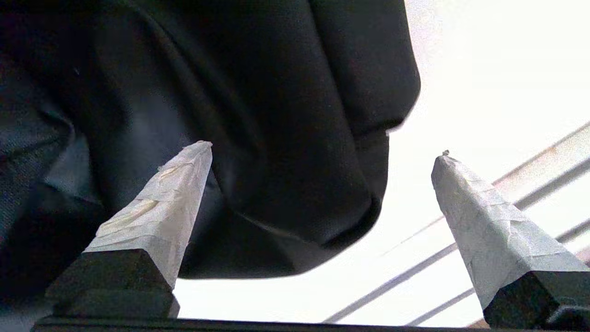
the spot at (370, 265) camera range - 257 millimetres
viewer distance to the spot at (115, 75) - 140 millimetres
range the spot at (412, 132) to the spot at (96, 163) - 212 millimetres
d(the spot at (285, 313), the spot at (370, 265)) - 89 millimetres
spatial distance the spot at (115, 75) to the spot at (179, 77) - 28 millimetres
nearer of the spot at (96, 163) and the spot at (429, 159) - The spot at (96, 163)
